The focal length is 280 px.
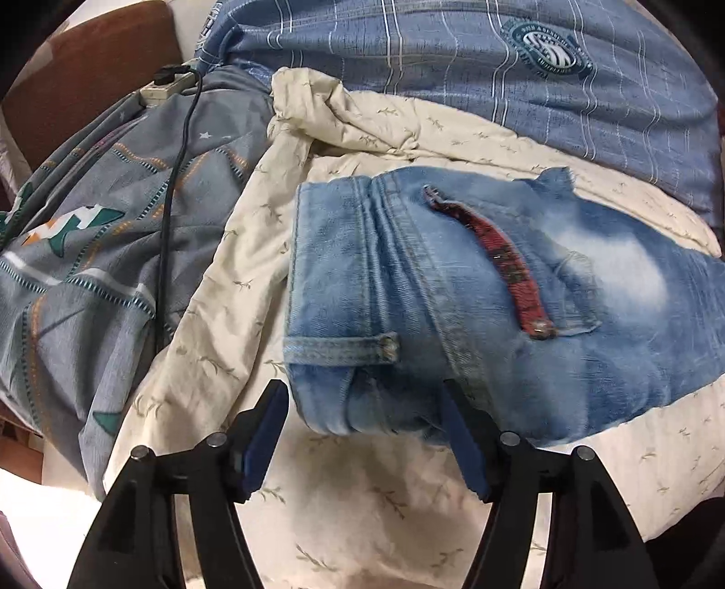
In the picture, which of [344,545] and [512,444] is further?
[344,545]

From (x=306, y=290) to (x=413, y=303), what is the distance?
5.3 centimetres

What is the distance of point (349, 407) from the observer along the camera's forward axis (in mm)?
114

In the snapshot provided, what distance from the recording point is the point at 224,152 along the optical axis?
0.22 metres

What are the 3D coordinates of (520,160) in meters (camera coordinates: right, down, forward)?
(0.199, -0.174, 0.283)

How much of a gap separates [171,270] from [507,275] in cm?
21.8

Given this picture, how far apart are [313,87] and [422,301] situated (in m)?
0.27

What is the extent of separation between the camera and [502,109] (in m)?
0.30

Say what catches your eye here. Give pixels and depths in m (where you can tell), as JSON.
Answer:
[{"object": "round emblem", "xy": [547, 45]}, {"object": "folded jeans", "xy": [453, 290], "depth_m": 0.133}, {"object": "cream quilt", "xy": [362, 500], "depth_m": 0.119}, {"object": "blue plaid blanket", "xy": [453, 53]}]

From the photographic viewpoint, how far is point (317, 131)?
260mm

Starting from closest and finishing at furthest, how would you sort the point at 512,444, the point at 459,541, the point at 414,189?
the point at 512,444 < the point at 459,541 < the point at 414,189

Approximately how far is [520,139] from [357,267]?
1.159 feet

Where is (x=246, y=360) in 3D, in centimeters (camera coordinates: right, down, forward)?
(-7.2, 4.0, 16.0)

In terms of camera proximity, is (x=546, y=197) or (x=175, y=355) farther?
(x=546, y=197)

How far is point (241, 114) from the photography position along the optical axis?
0.28 metres

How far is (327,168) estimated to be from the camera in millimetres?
281

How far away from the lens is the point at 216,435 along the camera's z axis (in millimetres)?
70

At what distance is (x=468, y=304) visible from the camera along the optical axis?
0.423 ft
